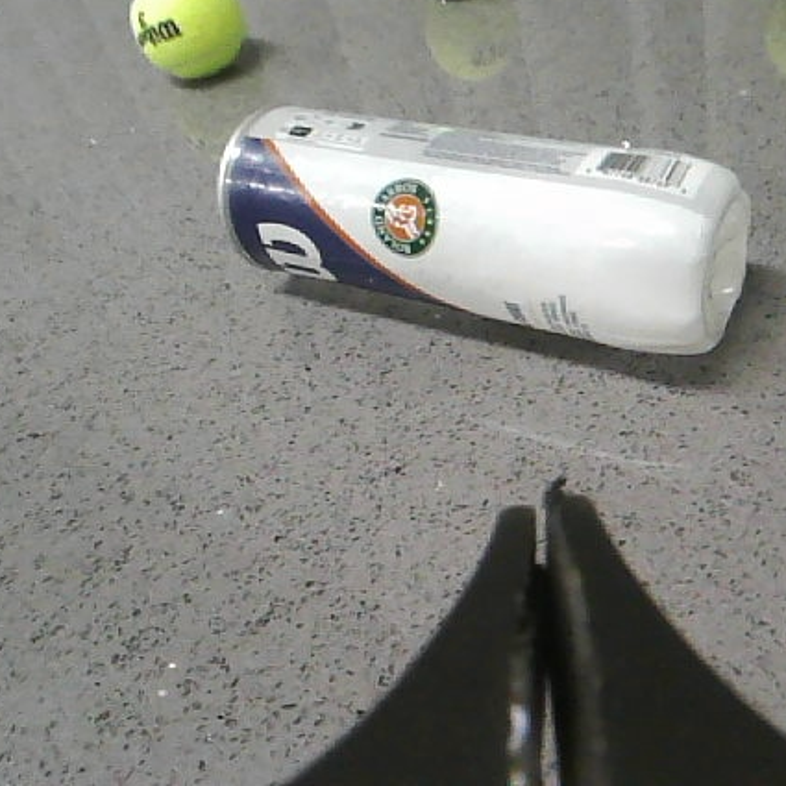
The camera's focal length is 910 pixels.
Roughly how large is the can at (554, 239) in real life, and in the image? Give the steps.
Real size: about 21.1 cm
Endpoints: (221, 199), (746, 262)
Size in the image = sqrt((746 - 221)^2 + (262 - 199)^2) = 529 px
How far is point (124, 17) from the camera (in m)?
0.696
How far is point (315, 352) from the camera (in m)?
0.380
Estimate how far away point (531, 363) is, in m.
0.356
